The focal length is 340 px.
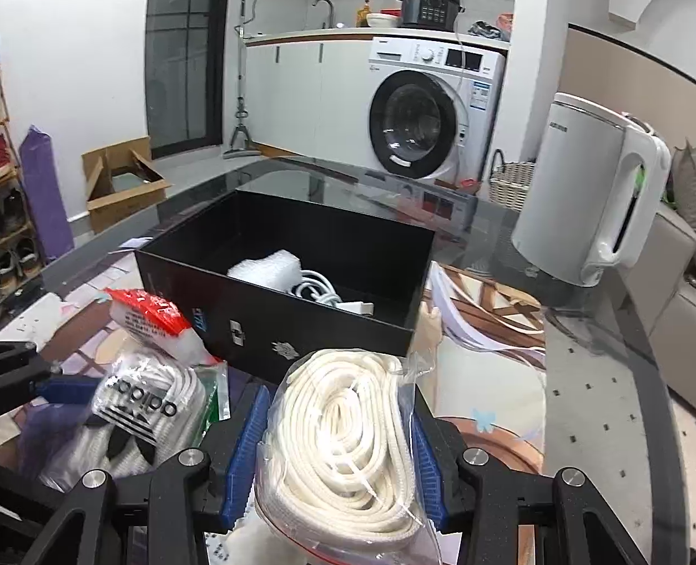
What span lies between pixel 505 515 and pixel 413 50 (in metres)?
1.550

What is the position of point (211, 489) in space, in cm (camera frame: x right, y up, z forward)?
(-3.2, -4.9, 6.5)

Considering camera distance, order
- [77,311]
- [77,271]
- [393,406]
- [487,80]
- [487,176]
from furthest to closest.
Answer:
[487,176]
[487,80]
[77,271]
[77,311]
[393,406]

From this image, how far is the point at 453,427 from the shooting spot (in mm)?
91

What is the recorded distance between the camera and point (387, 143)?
1.422m

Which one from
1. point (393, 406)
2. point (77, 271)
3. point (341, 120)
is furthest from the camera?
point (341, 120)

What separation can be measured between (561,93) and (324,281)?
14.33 inches

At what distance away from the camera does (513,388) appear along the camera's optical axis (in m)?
0.220

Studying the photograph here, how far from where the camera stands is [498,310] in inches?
11.70

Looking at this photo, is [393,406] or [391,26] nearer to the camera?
[393,406]

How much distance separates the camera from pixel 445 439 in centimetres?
8.4

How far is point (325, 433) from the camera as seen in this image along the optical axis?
3.93 inches

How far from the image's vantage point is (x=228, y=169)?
2021 millimetres

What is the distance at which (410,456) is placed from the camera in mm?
90

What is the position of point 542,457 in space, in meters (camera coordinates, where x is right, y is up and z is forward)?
(0.128, -0.109, 0.172)

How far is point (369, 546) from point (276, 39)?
2379mm

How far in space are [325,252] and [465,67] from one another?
4.044 ft

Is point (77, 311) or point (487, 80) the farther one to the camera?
point (487, 80)

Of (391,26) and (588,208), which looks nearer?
(588,208)

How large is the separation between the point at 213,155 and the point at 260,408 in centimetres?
252.7

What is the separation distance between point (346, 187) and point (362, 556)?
1.747ft

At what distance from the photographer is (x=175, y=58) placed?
1.665 metres

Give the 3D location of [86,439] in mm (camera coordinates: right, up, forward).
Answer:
(-131, -77, 119)
